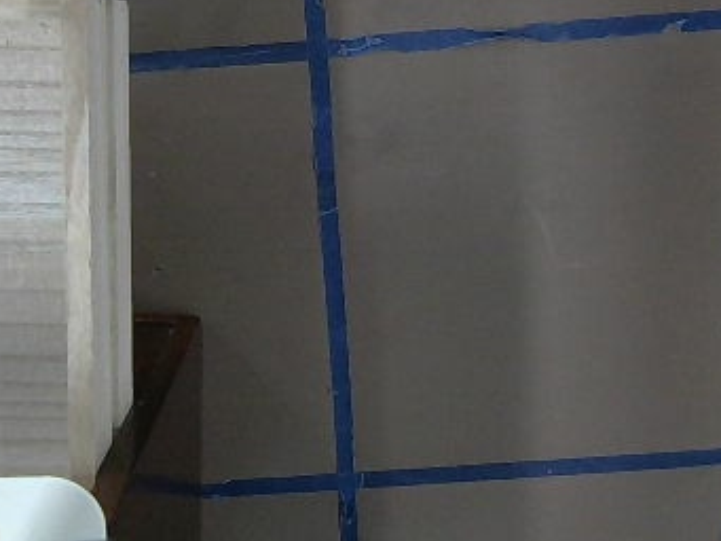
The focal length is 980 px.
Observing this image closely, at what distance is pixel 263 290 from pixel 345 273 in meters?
0.04

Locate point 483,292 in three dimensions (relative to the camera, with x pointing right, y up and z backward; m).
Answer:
(0.065, -0.012, -0.521)

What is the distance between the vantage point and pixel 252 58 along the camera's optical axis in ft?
1.59

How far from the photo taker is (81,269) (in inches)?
13.43

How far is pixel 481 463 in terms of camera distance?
55.1 centimetres

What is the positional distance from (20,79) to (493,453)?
0.32 m

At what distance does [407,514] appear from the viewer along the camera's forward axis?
55.9cm

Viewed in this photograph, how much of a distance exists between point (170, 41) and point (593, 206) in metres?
0.23

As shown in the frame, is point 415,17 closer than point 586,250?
Yes

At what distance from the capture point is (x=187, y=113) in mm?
492

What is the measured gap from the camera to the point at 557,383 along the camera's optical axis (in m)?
0.54

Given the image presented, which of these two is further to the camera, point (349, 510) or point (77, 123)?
point (349, 510)

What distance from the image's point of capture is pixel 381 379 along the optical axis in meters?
0.54

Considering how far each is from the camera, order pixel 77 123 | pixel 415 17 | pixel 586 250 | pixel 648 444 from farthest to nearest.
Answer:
pixel 648 444 → pixel 586 250 → pixel 415 17 → pixel 77 123

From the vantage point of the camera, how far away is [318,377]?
0.54 m

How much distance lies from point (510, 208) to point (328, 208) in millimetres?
94

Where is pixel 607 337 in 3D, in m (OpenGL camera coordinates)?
(0.132, -0.035, -0.529)

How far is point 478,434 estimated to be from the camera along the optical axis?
545 millimetres

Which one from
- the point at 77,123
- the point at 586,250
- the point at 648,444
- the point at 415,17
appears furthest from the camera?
the point at 648,444

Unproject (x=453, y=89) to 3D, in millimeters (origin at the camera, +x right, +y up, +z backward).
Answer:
(47, 91, -489)

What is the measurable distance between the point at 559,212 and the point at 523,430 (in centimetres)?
12.4

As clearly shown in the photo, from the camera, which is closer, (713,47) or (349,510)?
(713,47)

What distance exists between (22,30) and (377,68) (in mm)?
181
